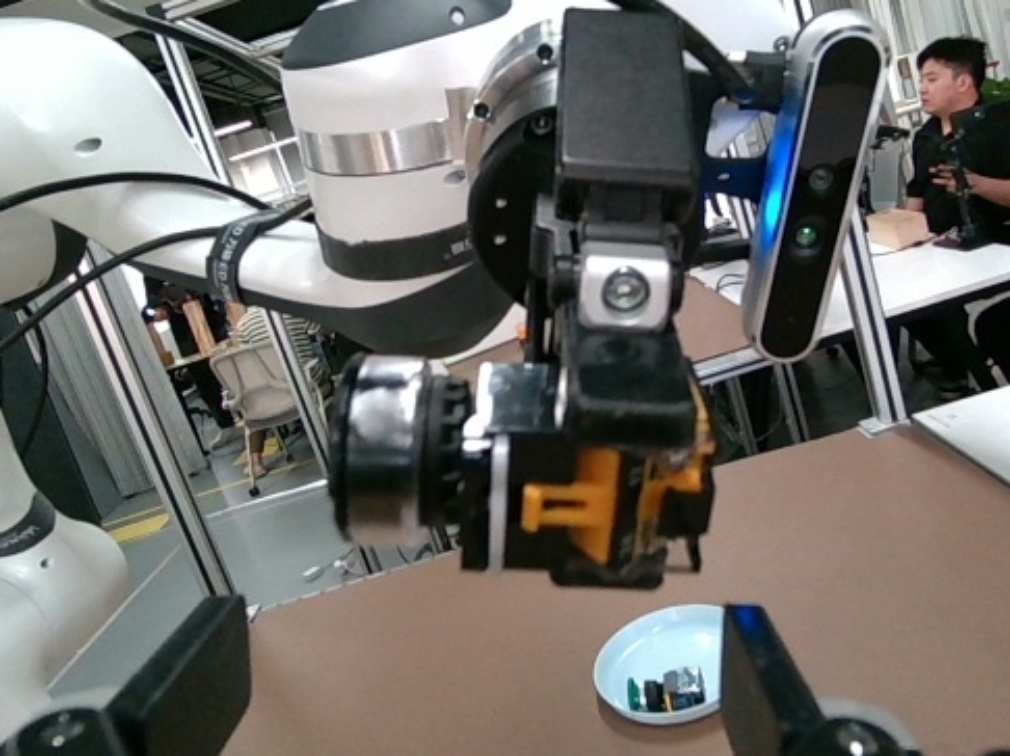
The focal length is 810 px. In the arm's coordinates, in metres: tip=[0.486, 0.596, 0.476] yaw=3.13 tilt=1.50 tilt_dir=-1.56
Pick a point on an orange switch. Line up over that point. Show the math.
Orange switch: pixel (570, 497)
Where the gripper would land: below the picture
Error right in the picture ≈ 0.021 m
Error up in the picture ≈ 0.023 m
Picture right, in the arm's axes = (cos(yaw), sin(yaw)) = (cos(3.13), sin(3.13)) = (-1.000, 0.012)
Picture up, in the arm's axes = (-sin(yaw), cos(yaw)) = (-0.012, -1.000)
Move = error right × picture right + error up × picture up = 0.021 × (-1.000, 0.012) + 0.023 × (-0.012, -1.000) = (-0.021, -0.023) m
New position = tip + move = (0.486, 0.596) + (-0.021, -0.023) = (0.465, 0.573) m
Length of the move = √((-0.021)² + (-0.023)²) = 0.031 m
Lined up before moving (within 0.02 m)? 0.031 ≥ 0.02, so no
